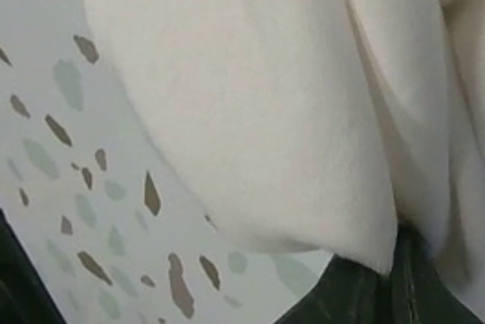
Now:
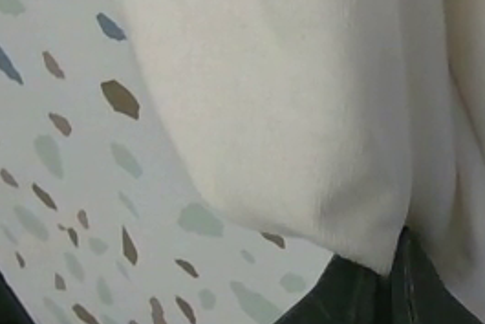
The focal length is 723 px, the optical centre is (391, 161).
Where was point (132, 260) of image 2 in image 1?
[154, 210]
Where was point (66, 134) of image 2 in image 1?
[92, 61]
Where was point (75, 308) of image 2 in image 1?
[81, 255]
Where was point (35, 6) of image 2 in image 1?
out of view
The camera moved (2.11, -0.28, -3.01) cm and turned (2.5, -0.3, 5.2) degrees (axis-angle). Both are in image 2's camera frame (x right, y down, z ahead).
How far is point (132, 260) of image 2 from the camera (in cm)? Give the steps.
Match in image 1: (154, 210)
Lens distortion: small
With the camera's turn undone = (154, 210) rotated by (-2.5, 0.3, -5.2) degrees = (164, 263)
Shift in x = 164 - 132 = 32 px
Pixels from centre = 164 - 391 = -227 px
Depth = (focal length * move right - pixels from centre * move ahead) / shift = (723 * 2.11 - (-227) * (-3.01)) / 32 = (1525.53 - 683.27) / 32 = 842.26 / 32 = 26.3 cm
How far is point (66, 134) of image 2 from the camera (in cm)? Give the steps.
Match in image 1: (92, 61)
Lens distortion: small
With the camera's turn undone = (92, 61) rotated by (-2.5, 0.3, -5.2) degrees = (91, 120)
Shift in x = 91 - 66 = 25 px
Pixels from centre = 91 - 391 = -300 px
Depth = (focal length * move right - pixels from centre * move ahead) / shift = (723 * 2.11 - (-300) * (-3.01)) / 25 = (1525.53 - 903) / 25 = 622.53 / 25 = 24.9 cm
